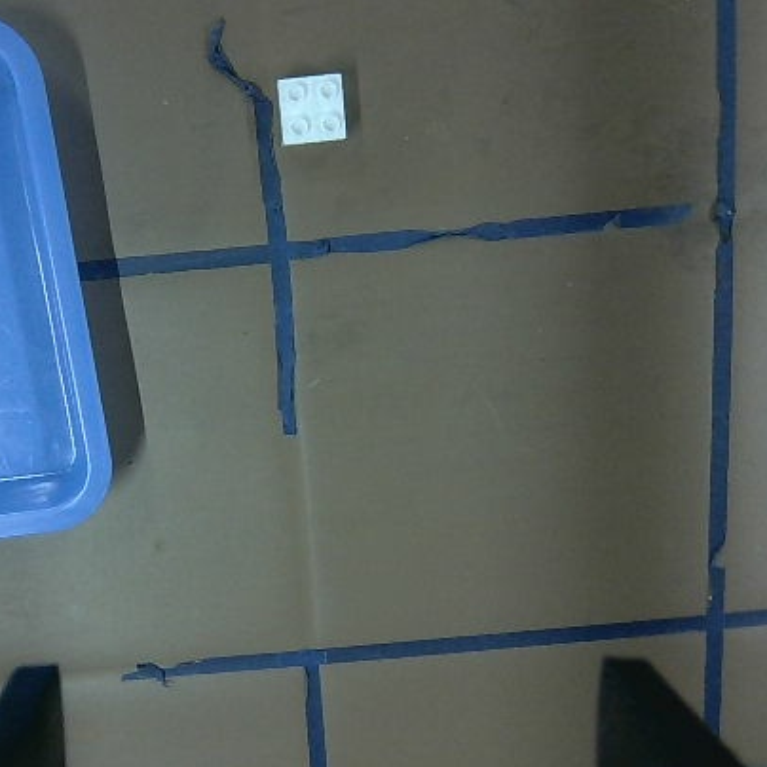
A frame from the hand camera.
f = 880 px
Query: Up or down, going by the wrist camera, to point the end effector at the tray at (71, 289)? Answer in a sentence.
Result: For the fingers to point right at the tray, the wrist-cam view says move up.
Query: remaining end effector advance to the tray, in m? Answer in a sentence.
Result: Measured along the approach axis, the fingertips are short of the tray by 0.288 metres.
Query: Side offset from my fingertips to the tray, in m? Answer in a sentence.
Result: The TCP must translate sideways to align with the tray, by 0.108 metres left.
